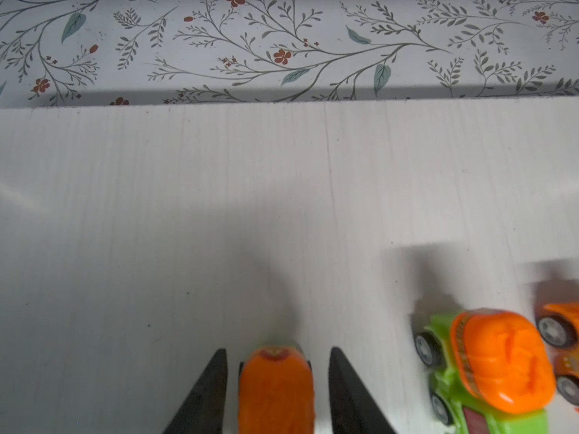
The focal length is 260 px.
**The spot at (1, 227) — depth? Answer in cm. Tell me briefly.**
Roughly 12.0 cm.

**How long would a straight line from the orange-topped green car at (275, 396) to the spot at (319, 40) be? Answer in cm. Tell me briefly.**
approx 26.2 cm

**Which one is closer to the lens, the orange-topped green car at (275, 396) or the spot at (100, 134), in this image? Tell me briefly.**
The orange-topped green car at (275, 396), it seems.

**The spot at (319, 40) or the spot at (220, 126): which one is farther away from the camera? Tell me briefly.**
The spot at (319, 40) is deeper.

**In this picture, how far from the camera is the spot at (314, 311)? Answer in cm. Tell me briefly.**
Approximately 12.2 cm.

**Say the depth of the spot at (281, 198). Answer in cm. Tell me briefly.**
Roughly 13.4 cm from the viewpoint.

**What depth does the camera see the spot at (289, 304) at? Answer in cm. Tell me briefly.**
The depth is 12.2 cm.

